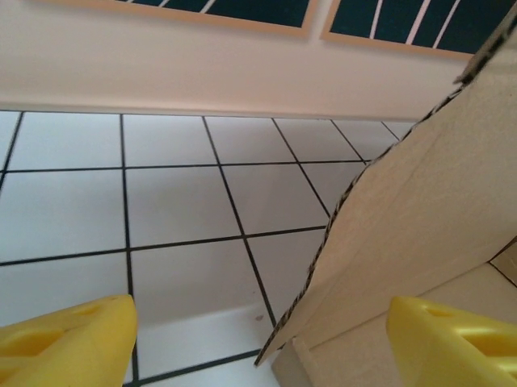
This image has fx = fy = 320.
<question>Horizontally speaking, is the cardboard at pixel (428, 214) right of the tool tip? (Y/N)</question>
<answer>Y</answer>
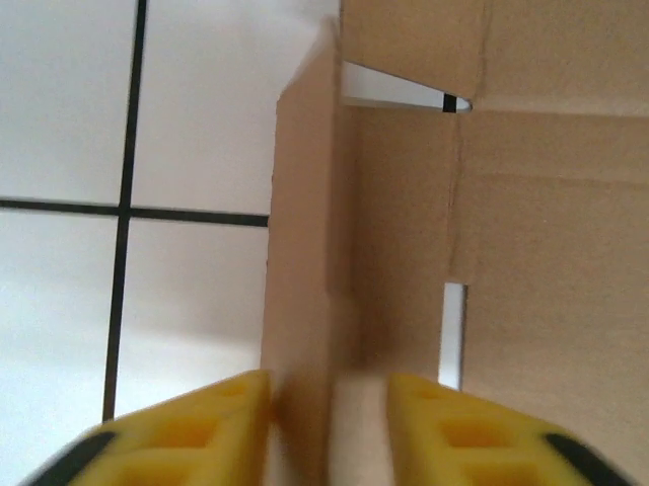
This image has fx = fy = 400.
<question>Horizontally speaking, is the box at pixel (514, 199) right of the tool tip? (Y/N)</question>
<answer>Y</answer>
